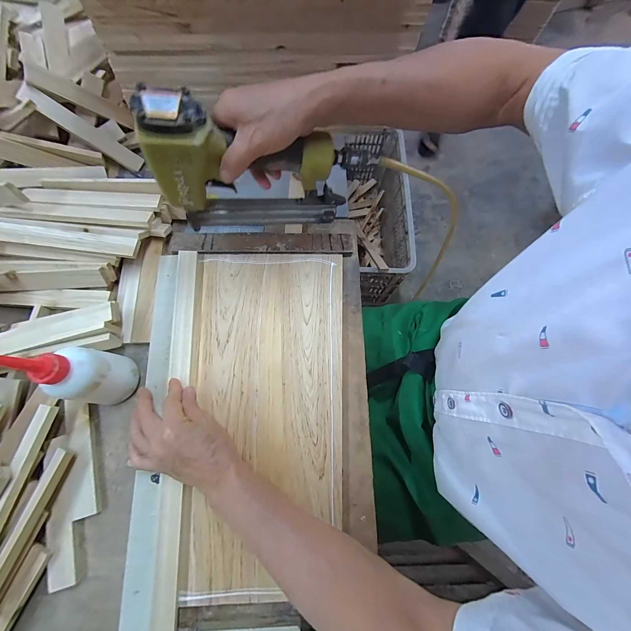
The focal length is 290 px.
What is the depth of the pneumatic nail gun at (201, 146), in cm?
33.7
